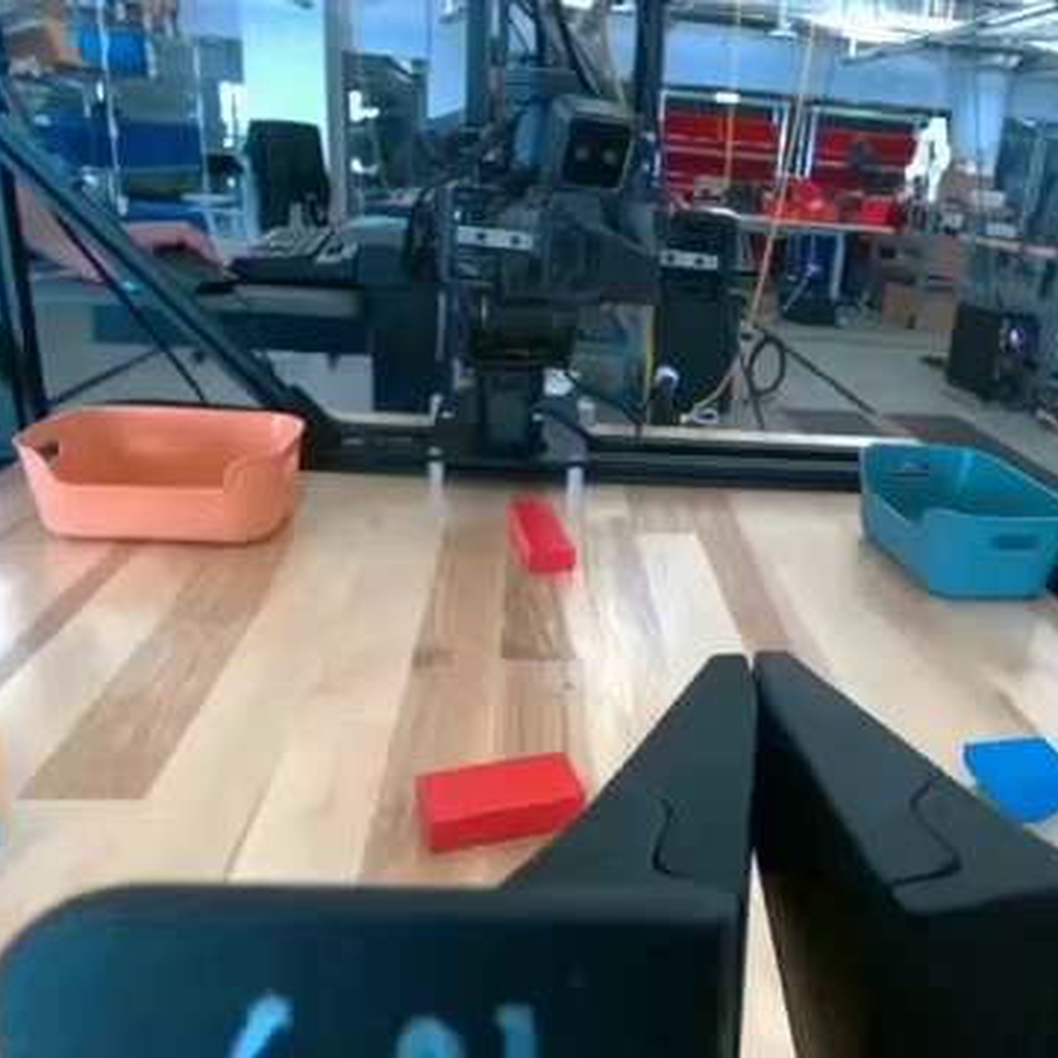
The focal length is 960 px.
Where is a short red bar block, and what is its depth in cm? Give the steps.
Pixel: (512, 797)
Edges: (422, 815), (581, 786)
Span in the image = √((581 − 422)² + (815 − 786)²) = 162 px
True span ≈ 6.1 cm
Distance from the camera = focal length × true span ÷ span in the image = 960 × 6.1 ÷ 162 = 36.1 cm
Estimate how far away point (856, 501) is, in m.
0.768
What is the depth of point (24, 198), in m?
0.717
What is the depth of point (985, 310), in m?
3.986
